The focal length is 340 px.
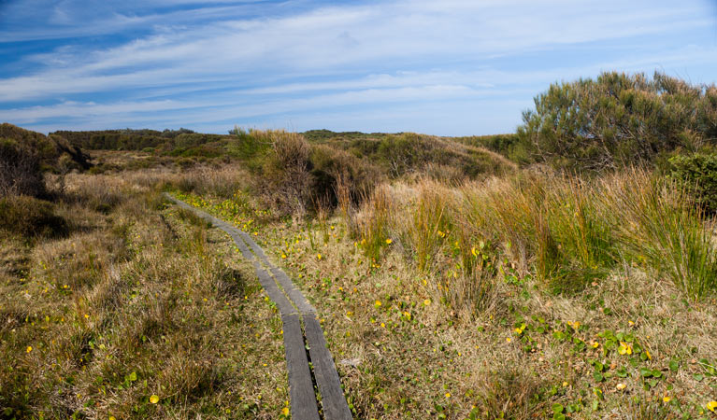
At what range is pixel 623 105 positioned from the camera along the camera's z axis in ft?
28.9

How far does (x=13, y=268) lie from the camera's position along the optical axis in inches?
209

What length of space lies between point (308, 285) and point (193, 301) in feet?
4.69

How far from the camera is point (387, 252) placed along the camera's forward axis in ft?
16.2

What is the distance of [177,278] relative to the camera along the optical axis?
15.5 ft

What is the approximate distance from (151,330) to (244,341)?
93cm

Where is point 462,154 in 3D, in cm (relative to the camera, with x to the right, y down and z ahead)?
(472, -253, 1568)

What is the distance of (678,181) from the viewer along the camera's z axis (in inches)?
196

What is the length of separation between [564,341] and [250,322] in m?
3.12

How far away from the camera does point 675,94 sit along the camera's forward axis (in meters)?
8.42

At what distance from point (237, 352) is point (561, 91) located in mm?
11426

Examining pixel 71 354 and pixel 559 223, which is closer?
pixel 71 354

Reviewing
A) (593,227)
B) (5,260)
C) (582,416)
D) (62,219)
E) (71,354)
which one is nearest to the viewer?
(582,416)

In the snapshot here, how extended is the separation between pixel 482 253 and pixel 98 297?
4574 millimetres

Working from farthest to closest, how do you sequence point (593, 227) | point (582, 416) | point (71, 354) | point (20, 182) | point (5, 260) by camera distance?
point (20, 182) > point (5, 260) > point (593, 227) > point (71, 354) > point (582, 416)

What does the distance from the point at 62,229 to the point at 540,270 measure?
8834 millimetres

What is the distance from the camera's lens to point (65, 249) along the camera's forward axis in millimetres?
5984

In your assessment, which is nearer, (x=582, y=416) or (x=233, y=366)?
(x=582, y=416)

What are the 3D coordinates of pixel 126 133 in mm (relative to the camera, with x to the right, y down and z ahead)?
(-35072, -11667, 52094)

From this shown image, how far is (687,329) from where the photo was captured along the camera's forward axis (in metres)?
2.59

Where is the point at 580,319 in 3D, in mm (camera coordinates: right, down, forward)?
(1915, 949, 2977)

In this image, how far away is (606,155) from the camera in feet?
30.6
